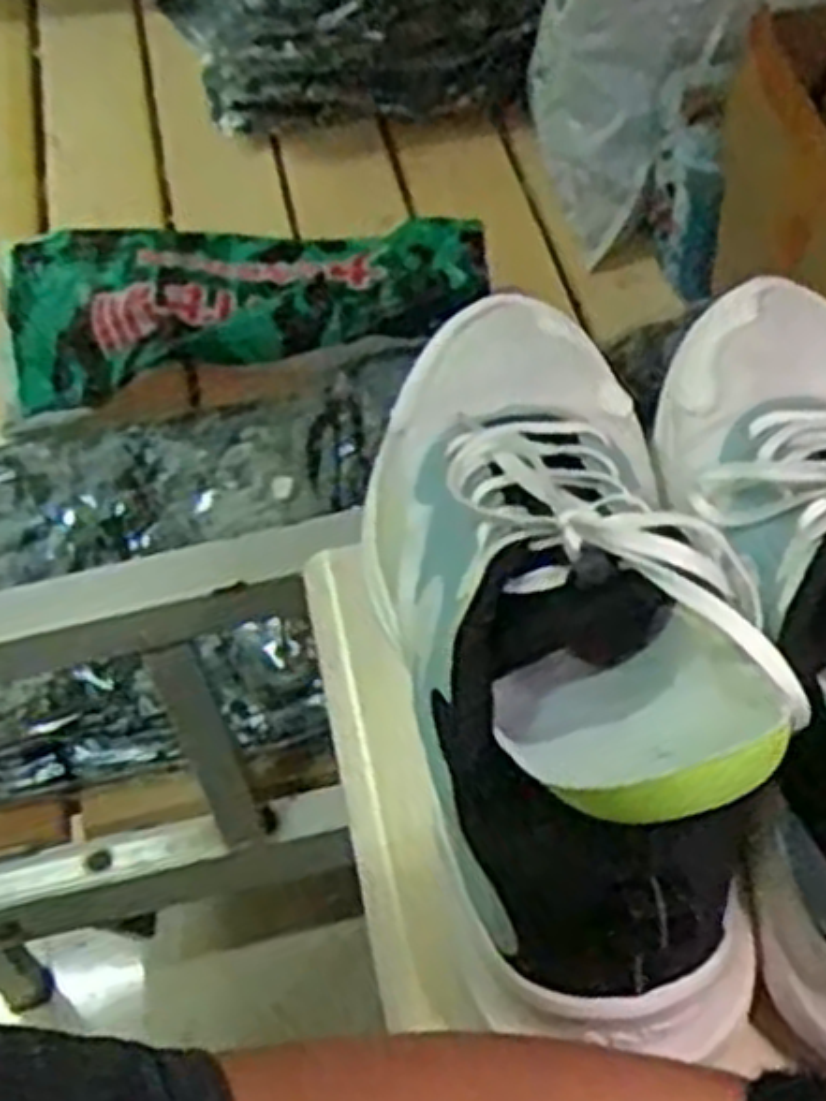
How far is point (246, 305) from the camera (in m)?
0.968
